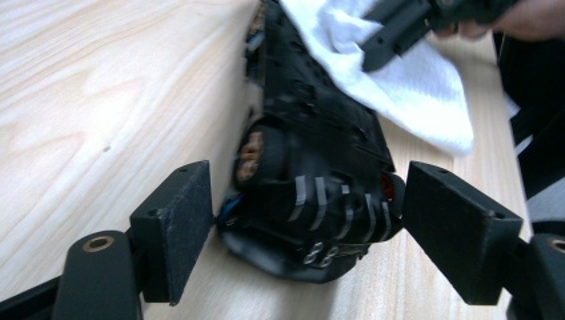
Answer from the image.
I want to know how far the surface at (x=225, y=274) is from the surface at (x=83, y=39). About 13.7 cm.
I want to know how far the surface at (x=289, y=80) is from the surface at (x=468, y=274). About 7.8 cm.
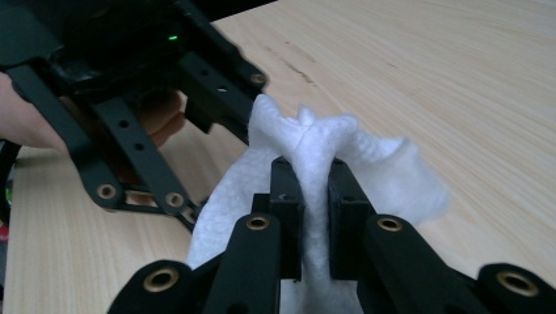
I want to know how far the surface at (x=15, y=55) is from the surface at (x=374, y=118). About 22.0 cm.
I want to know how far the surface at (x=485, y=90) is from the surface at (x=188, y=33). About 25.2 cm.
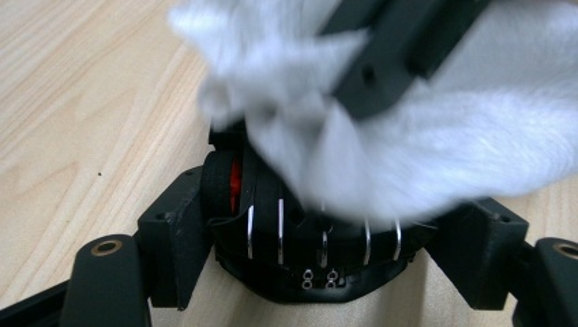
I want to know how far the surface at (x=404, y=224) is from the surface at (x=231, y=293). About 6.1 cm.
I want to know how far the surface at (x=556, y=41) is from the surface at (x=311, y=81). About 5.4 cm.
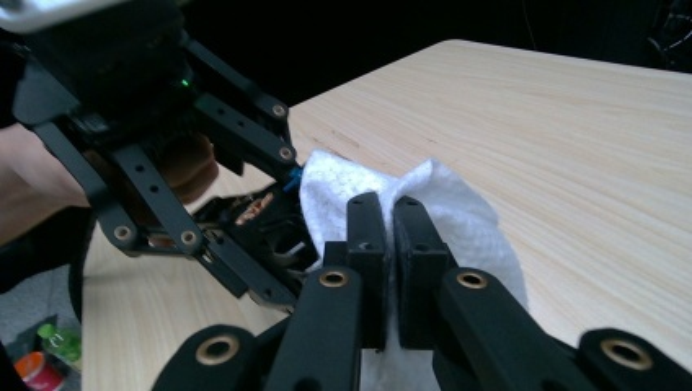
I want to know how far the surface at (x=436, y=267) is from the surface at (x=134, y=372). About 23.9 cm.
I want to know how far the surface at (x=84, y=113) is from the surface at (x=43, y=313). About 140.4 cm.
